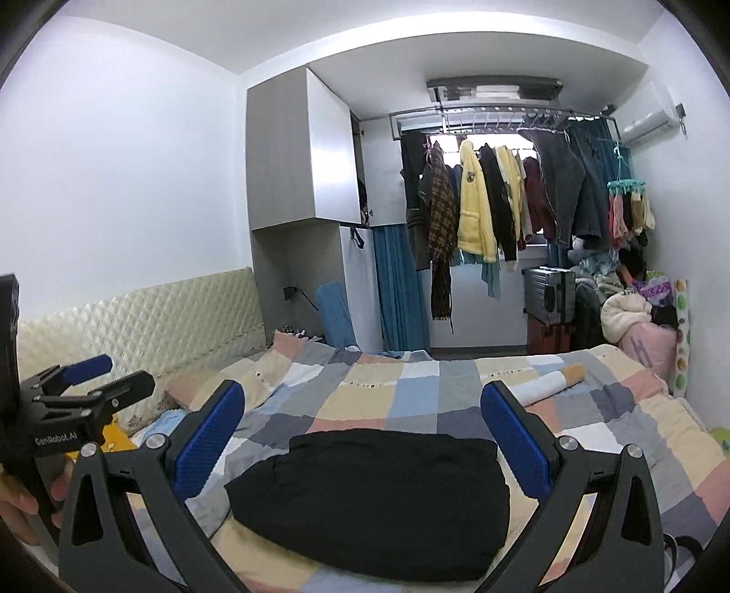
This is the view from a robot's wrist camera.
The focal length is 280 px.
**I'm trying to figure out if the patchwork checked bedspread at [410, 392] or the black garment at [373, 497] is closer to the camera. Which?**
black garment

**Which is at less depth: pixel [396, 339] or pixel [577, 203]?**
pixel [577, 203]

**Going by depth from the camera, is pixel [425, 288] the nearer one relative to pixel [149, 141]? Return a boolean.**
false

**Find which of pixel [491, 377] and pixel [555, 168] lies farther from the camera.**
pixel [555, 168]

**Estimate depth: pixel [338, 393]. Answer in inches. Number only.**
40.8

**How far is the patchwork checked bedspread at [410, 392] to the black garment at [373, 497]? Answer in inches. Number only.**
24.5

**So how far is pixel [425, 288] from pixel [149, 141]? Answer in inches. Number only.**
95.6

